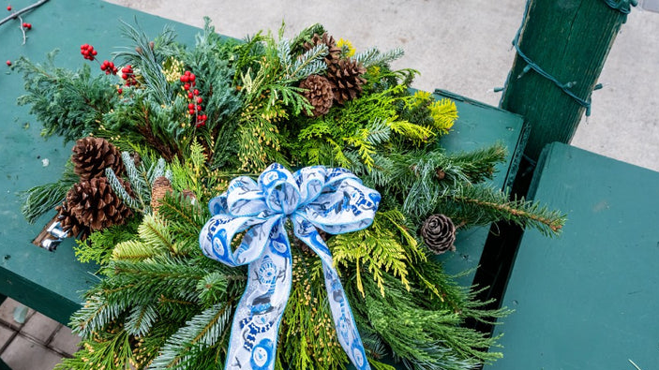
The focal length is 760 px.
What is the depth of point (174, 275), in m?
0.857
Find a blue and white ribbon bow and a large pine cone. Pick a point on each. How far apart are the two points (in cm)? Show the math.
Blue and white ribbon bow: pixel (270, 301), depth ≈ 88.0 cm
Large pine cone: pixel (93, 207), depth ≈ 92.1 cm
Gap across the image ≈ 24.6 cm
Depth gap = 92.1 − 88.0 = 4.1 cm
Total distance = √(gap across the image² + depth gap²) = √(24.6² + 4.1²) = 24.9 cm
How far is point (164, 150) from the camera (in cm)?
101.6
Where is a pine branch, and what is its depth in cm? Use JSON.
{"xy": [501, 210], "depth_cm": 90.2}
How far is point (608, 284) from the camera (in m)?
1.017
